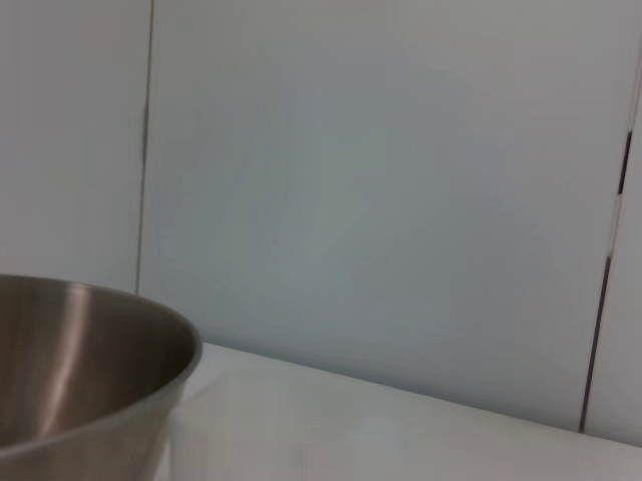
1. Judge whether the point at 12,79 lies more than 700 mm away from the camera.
no
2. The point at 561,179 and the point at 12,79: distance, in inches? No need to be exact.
17 in
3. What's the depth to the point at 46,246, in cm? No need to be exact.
53 cm, roughly.
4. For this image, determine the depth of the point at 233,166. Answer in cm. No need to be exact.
About 54 cm.
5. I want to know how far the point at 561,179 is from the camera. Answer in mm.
425 mm or so.
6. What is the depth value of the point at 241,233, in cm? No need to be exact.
About 54 cm.
